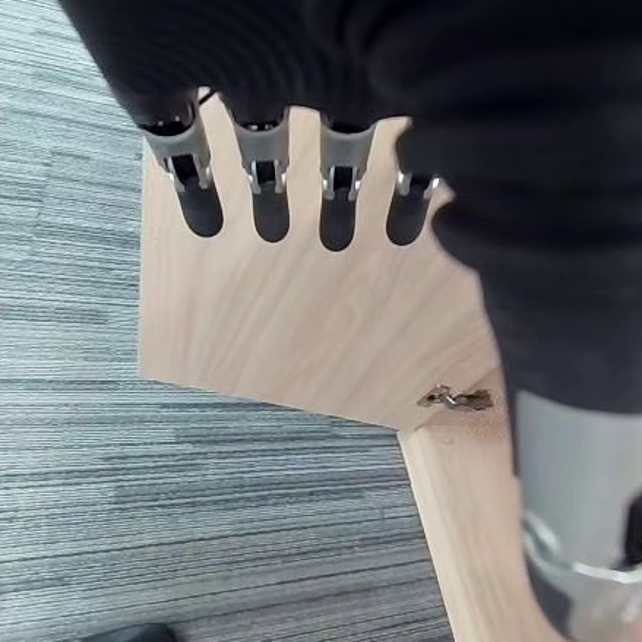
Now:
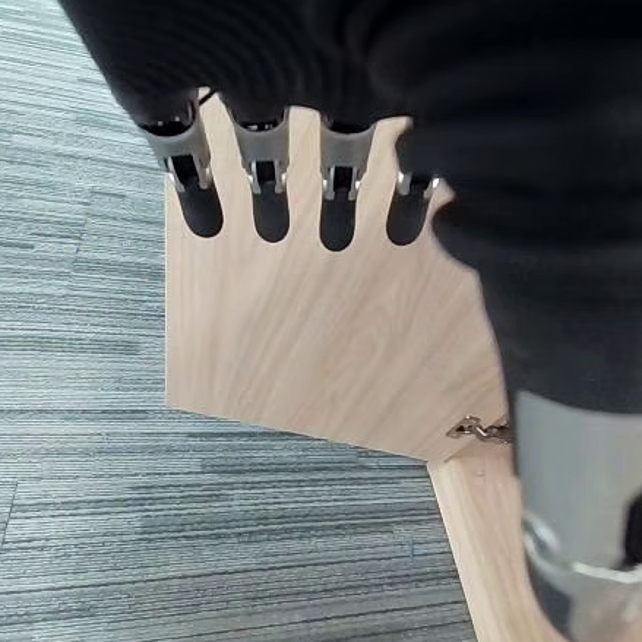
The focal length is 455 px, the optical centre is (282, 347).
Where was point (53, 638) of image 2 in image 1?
[26, 607]
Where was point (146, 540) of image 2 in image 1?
[120, 509]
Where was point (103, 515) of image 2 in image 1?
[74, 486]
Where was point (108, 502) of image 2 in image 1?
[80, 472]
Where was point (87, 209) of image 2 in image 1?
[47, 171]
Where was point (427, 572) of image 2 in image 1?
[396, 534]
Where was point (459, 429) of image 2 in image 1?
[430, 398]
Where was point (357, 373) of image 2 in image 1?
[334, 342]
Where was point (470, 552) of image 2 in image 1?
[436, 514]
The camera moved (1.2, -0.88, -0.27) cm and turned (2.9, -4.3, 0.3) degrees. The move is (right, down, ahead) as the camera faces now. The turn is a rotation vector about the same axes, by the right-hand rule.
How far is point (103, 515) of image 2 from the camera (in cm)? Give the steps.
Match in image 1: (74, 486)
Lens distortion: small
Without the rotation = (74, 486) rotated by (-2.9, 4.3, -0.3) degrees = (112, 508)
Shift in x = 112 - 103 = 9 px, too small to triangulate
Depth ≈ 53.5 cm
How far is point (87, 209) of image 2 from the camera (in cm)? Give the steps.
Match in image 1: (47, 171)
Lens distortion: small
Without the rotation = (47, 171) rotated by (-2.9, 4.3, -0.3) degrees = (92, 204)
Shift in x = 92 - 87 = 5 px, too small to triangulate
Depth ≈ 83.7 cm
